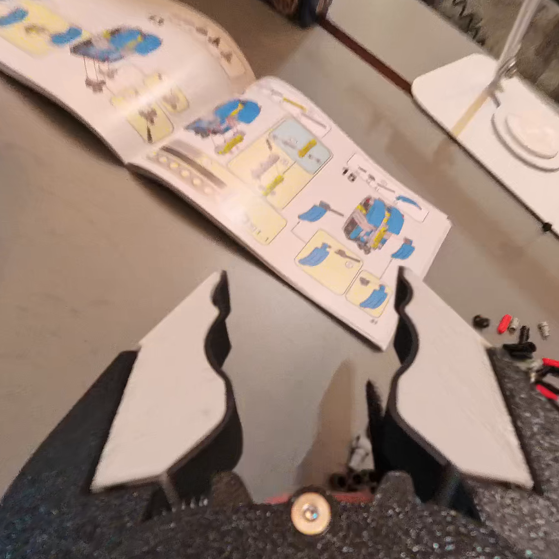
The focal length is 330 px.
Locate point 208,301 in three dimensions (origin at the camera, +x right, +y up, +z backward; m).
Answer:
(-0.023, -0.008, -0.112)

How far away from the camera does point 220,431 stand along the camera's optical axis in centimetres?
6.8

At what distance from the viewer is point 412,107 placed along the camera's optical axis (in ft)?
0.997

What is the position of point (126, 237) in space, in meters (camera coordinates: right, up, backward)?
(-0.081, 0.021, -0.190)

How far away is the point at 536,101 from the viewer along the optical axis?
1.143ft

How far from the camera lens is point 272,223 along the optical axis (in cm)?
20.3

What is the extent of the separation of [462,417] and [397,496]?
2.4 centimetres

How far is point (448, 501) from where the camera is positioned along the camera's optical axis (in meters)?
0.058

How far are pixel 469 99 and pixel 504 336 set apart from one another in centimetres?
25.2

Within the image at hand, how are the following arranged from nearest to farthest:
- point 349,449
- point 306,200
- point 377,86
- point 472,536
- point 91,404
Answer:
1. point 472,536
2. point 91,404
3. point 349,449
4. point 306,200
5. point 377,86

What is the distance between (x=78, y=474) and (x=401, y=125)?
31.6cm

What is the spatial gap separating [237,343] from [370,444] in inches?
3.37

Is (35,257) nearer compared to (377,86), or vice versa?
(35,257)

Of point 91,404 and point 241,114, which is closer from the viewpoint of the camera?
point 91,404

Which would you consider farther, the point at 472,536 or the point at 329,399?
the point at 329,399

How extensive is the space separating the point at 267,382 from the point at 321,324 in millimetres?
45

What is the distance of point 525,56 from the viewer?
6.754 ft

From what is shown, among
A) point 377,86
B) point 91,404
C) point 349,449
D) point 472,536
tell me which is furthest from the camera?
point 377,86

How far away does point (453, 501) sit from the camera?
0.186 feet

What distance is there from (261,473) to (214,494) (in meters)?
0.104

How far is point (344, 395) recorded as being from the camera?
170 mm

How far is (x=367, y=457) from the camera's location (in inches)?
6.02

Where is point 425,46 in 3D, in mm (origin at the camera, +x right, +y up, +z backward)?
(159, 249, -358)
